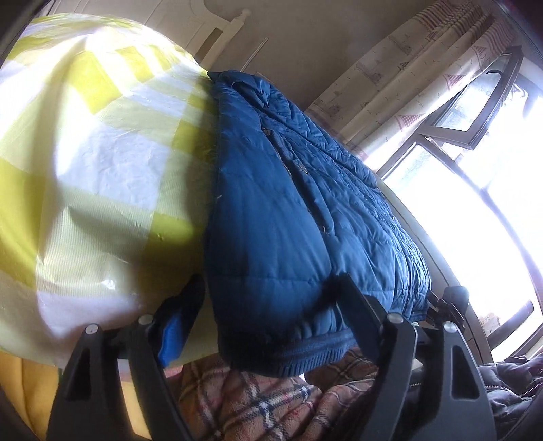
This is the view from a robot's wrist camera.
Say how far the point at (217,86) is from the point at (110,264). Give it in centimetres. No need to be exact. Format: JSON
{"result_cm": 31}
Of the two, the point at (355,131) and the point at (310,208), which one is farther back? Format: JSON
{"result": "point at (355,131)"}
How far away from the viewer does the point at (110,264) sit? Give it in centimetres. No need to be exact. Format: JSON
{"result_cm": 6}
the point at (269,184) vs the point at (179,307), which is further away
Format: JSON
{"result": "point at (269,184)"}
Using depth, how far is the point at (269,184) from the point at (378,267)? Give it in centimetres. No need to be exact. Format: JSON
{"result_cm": 11}
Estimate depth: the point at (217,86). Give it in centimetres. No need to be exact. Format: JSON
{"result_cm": 27}
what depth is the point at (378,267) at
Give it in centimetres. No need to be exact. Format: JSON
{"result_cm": 16}
